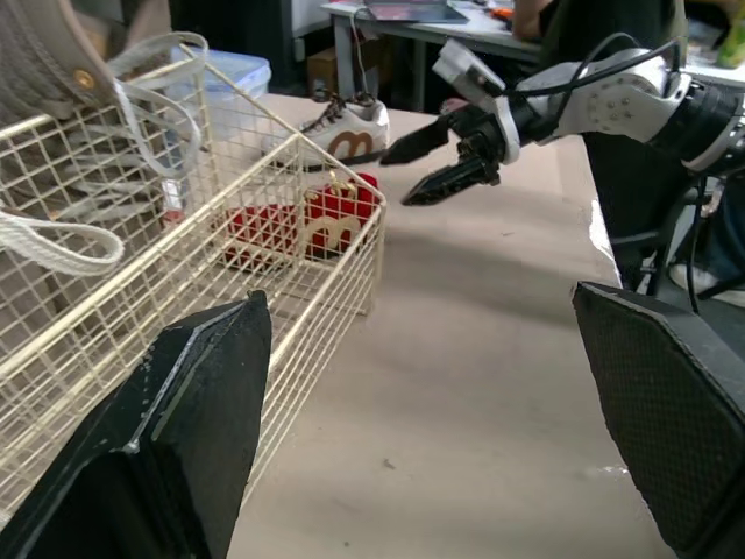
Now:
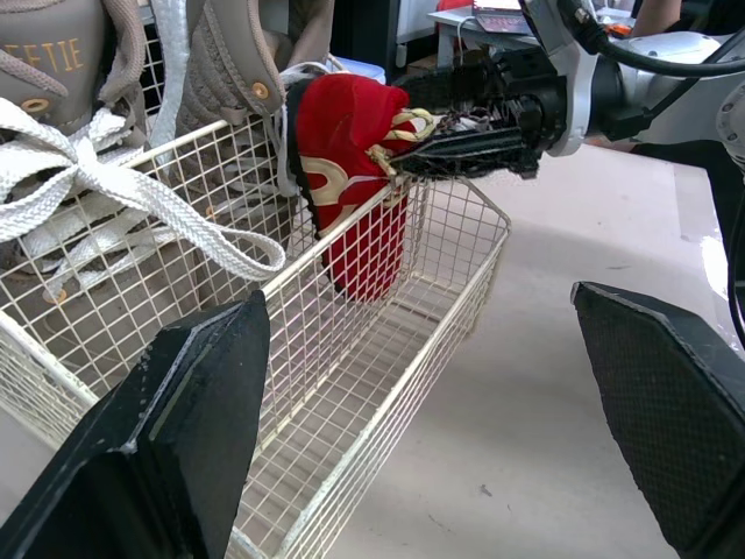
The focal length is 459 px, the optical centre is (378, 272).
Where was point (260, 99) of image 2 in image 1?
[87, 89]
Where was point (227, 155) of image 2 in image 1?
[60, 153]
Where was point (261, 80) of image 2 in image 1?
[84, 68]
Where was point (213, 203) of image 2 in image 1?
[52, 207]
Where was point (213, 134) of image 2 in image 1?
[33, 131]
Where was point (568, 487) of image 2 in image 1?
[467, 447]
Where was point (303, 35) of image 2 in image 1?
[134, 20]
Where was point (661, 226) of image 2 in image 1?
[545, 190]
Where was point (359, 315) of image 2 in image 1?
hidden
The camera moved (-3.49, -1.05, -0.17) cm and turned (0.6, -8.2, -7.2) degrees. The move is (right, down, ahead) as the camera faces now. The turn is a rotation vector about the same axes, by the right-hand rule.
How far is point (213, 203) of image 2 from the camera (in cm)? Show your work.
In image 1: (52, 207)
Lens distortion: too large to triangulate
Estimated depth ≈ 26.2 cm
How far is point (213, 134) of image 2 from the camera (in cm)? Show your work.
In image 1: (33, 131)
Lens distortion: too large to triangulate
Estimated depth ≈ 23.1 cm
